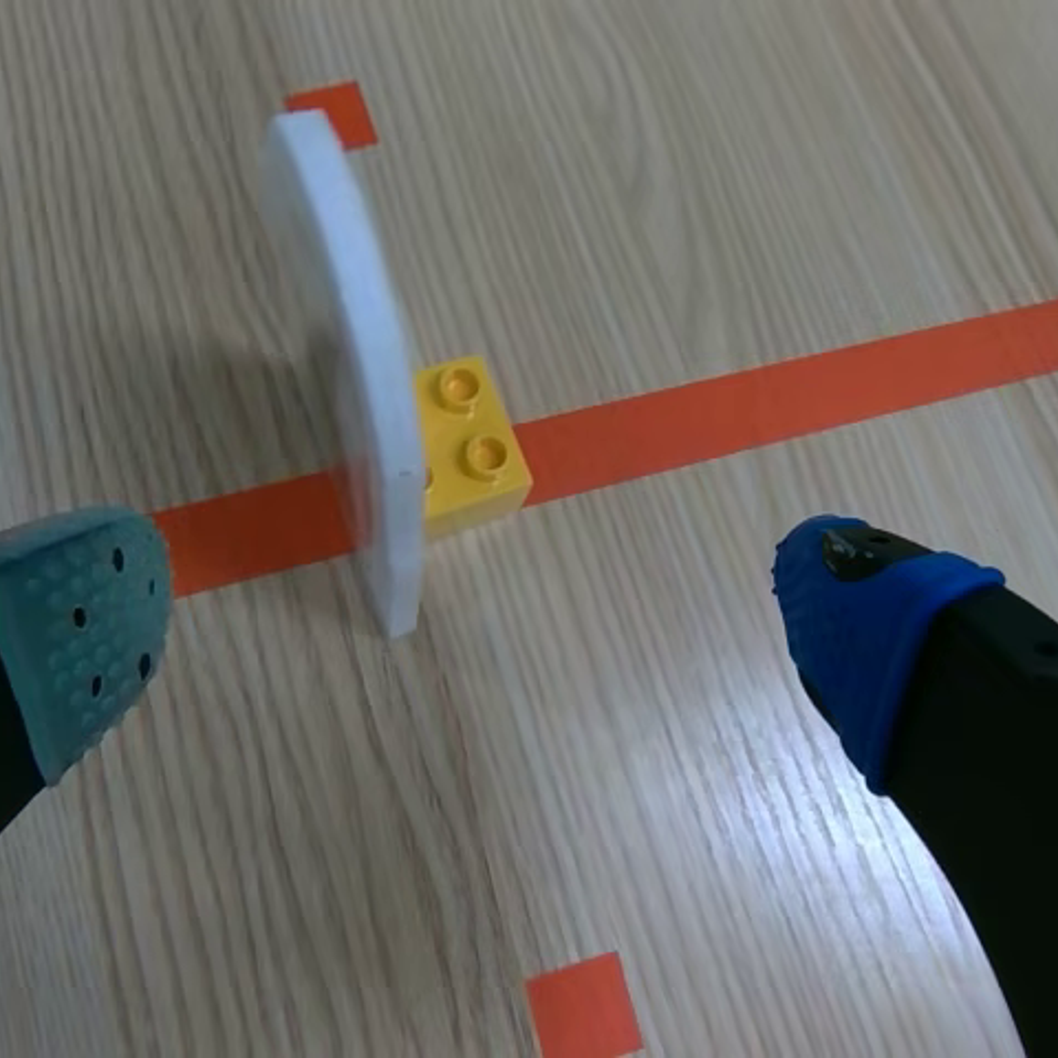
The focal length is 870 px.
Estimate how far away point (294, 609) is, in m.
0.189
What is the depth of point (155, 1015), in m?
0.165
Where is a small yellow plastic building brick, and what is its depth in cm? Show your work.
Position in the image: (463, 446)
Edge pixels: (469, 357), (479, 522)
Size in pixels = √((479 - 469)² + (522 - 357)²) = 165 px
Actual size ≈ 3.6 cm
Depth = focal length · actual size / size in pixels = 870 · 3.6 / 165 = 19.0 cm
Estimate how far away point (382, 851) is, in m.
0.179
